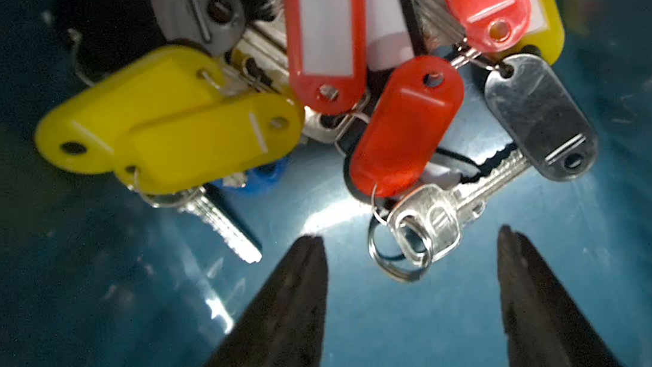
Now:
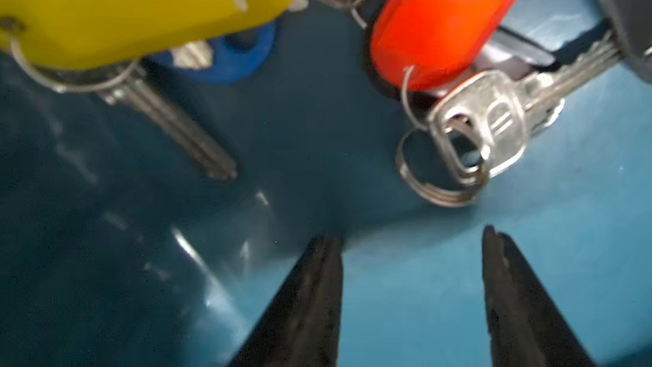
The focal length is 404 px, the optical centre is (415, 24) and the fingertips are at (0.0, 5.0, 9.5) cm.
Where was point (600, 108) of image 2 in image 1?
[519, 200]
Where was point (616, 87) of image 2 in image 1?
[530, 184]
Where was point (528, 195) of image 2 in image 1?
[473, 269]
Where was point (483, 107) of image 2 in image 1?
[425, 210]
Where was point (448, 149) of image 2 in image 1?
[402, 240]
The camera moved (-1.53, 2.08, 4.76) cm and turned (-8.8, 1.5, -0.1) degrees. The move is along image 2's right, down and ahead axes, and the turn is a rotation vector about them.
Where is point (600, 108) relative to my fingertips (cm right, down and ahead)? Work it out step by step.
In image 1: (519, 200)
Lens distortion: small
With the camera's turn undone = (519, 200) rotated by (8.8, -1.5, 0.1) degrees = (502, 130)
Parallax in x = 502 - 600 = -98 px
Pixels from centre = 502 - 415 = 87 px
Depth = (focal length * move right - pixels from centre * move ahead) / parallax = (404 * (-1.53) - 87 * 4.76) / (-98) = (-618.12 - 414.12) / (-98) = -1032.24 / (-98) = 10.5 cm
Right of the camera ~ 4.8 cm
Down from the camera ~ 2.0 cm
Offset = (right, down, depth) - fingertips = (4.8, 2.0, 10.5) - (0.0, 5.0, 9.5) = (4.8, -3.0, 1.0) cm
Between the fingers? no
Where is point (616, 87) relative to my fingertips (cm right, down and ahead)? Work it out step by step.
In image 1: (530, 184)
Lens distortion: small
With the camera's turn undone = (530, 184) rotated by (8.8, -1.5, 0.1) degrees = (513, 115)
Parallax in x = 513 - 616 = -103 px
Pixels from centre = 513 - 415 = 98 px
Depth = (focal length * move right - pixels from centre * move ahead) / parallax = (404 * (-1.53) - 98 * 4.76) / (-103) = (-618.12 - 466.48) / (-103) = -1084.6 / (-103) = 10.5 cm
Right of the camera = (x - centre x) * depth / focal length = (616 - 415) * 10.5 / 404 = 5.2 cm
Down from the camera = (y - centre y) * depth / focal length = (87 - 24) * 10.5 / 404 = 1.6 cm
Offset = (right, down, depth) - fingertips = (5.2, 1.6, 10.5) - (0.0, 5.0, 9.5) = (5.2, -3.4, 1.0) cm
Between the fingers? no
